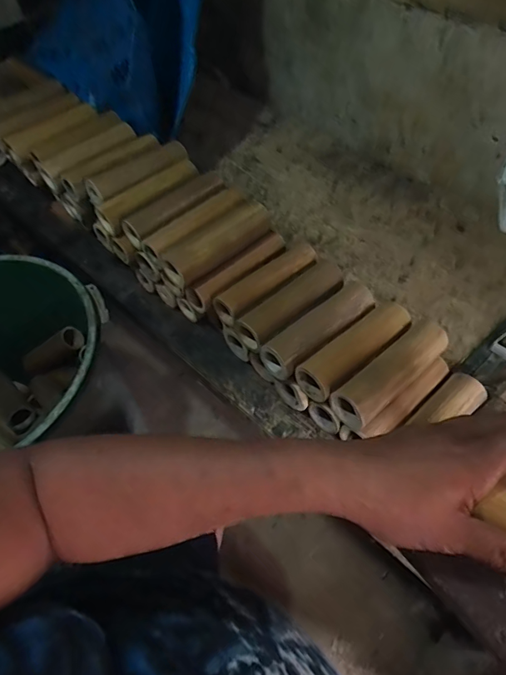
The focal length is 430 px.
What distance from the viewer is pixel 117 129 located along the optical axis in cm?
79.7

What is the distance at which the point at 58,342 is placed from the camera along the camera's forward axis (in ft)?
3.144

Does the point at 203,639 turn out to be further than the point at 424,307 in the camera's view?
No

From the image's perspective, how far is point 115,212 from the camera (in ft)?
2.129

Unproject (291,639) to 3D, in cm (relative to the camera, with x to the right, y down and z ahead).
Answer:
(3.2, 25.5, 36.2)

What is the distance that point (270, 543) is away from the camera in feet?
3.275

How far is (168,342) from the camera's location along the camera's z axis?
70.3 cm

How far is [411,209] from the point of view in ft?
2.942

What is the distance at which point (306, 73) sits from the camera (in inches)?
40.72

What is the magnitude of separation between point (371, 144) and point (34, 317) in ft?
2.921

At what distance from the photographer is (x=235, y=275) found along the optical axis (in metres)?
0.663

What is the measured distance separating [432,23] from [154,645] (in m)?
1.011

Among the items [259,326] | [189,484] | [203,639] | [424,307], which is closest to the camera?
[189,484]

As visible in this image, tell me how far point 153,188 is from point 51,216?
14.24 inches

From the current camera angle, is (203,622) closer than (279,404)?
Yes

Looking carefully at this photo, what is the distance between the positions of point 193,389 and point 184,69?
2.671 feet

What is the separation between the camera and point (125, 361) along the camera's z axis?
132.3cm

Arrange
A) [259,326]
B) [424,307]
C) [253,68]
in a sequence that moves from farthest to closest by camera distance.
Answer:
[253,68] → [424,307] → [259,326]

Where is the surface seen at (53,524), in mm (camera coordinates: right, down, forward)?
(-135, 126, 290)

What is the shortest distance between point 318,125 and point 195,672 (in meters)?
1.103

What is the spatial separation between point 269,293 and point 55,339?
57.1 cm

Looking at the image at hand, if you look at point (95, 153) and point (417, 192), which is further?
point (417, 192)

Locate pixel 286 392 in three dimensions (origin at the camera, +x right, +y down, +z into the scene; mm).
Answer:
(48, 78, 611)
